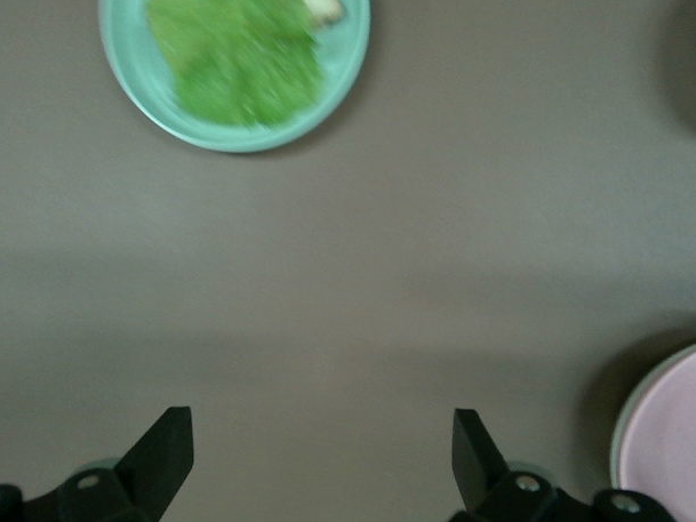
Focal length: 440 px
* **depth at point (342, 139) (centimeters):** 35.1
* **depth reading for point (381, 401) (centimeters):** 35.8
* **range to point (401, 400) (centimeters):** 35.7
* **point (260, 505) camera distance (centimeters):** 36.5
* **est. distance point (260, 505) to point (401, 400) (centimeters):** 14.9
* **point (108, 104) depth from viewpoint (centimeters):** 35.9
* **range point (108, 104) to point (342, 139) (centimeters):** 19.3
